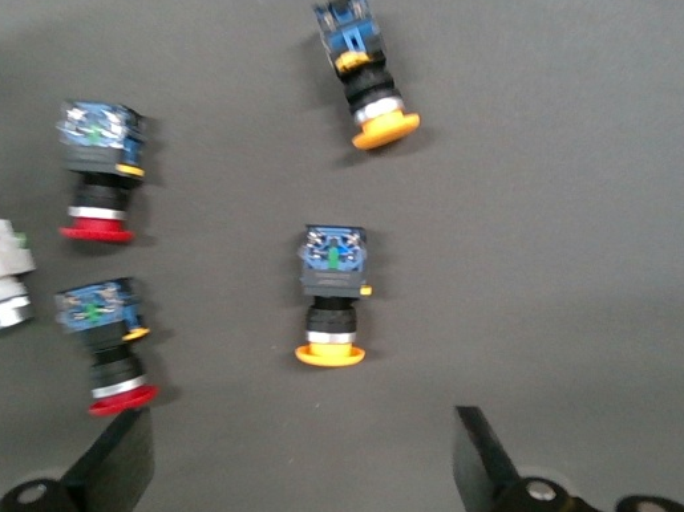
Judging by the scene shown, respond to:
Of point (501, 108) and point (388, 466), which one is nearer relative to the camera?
point (501, 108)

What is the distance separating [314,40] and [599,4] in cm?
16.6

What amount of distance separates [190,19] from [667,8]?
0.909 feet

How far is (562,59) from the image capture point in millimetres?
298

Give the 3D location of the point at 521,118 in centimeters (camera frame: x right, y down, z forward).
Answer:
(10.5, -8.1, 30.3)

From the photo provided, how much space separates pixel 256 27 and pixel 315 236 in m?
0.132

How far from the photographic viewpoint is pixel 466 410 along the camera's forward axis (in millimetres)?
146

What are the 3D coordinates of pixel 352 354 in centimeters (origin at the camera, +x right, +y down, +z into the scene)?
(0.6, 5.8, 30.2)

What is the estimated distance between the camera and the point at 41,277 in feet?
1.047

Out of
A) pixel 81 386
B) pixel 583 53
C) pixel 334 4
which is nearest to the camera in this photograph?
pixel 334 4

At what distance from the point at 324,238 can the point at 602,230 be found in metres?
0.166

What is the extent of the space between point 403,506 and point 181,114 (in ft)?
0.919

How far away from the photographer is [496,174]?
1.005 feet

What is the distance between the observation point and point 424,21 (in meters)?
0.299

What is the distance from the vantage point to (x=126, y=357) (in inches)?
11.94

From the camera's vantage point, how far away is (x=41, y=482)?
4.27 inches

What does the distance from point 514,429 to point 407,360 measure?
7.9cm

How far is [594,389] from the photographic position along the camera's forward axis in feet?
1.041

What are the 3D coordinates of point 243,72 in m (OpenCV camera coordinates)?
(-0.059, -0.110, 0.303)

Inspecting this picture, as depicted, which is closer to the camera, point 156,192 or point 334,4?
point 334,4

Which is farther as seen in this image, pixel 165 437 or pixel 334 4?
pixel 165 437

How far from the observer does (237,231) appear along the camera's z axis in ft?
1.027

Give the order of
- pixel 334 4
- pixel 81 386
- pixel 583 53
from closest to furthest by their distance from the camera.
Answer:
1. pixel 334 4
2. pixel 583 53
3. pixel 81 386
